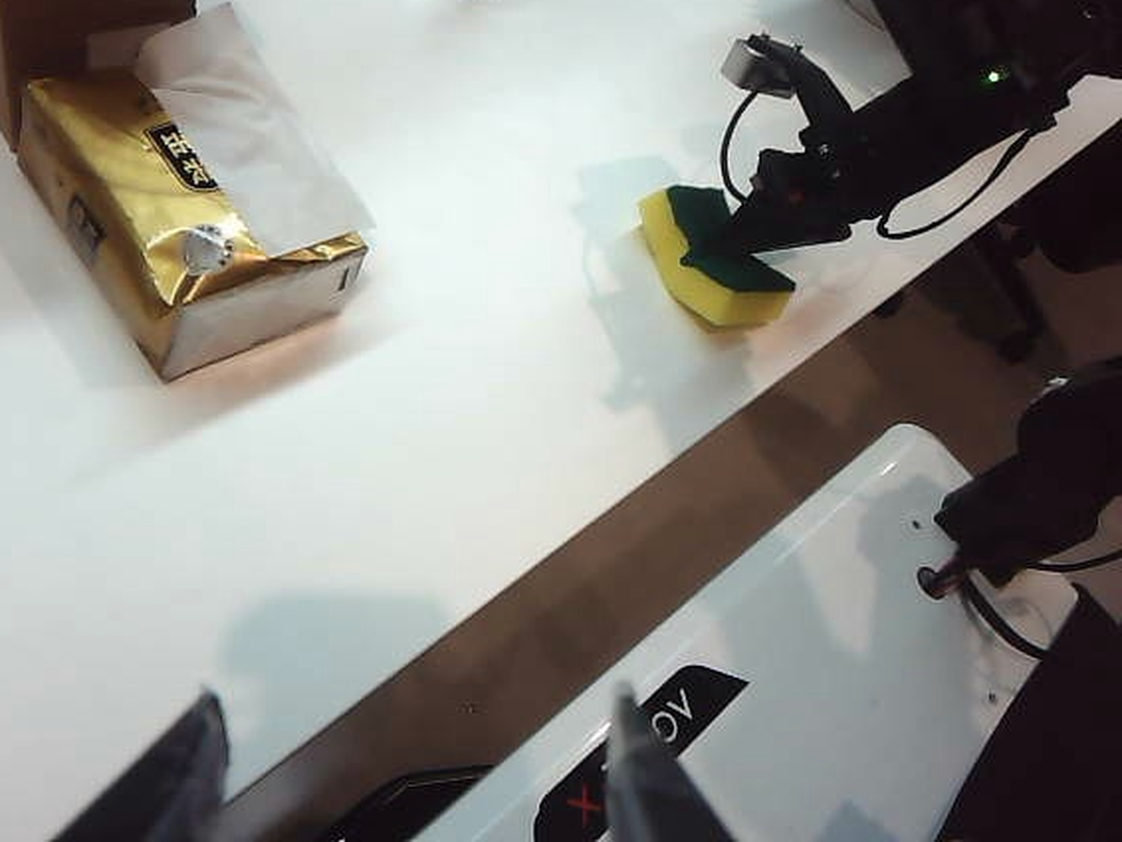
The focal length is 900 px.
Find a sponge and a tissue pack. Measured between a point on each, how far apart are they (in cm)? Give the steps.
Sponge: pixel (728, 288), depth ~ 55.1 cm
Tissue pack: pixel (173, 256), depth ~ 38.1 cm
Offset across the image ~ 27.7 cm
Depth offset = 55.1 - 38.1 = 17.0 cm
Straight-line distance = sqrt(offset across the image**2 + depth offset**2) = sqrt(27.7**2 + 17.0**2) = 32.5 cm
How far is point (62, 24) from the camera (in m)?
0.398
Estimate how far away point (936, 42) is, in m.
0.452
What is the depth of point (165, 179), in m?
0.393
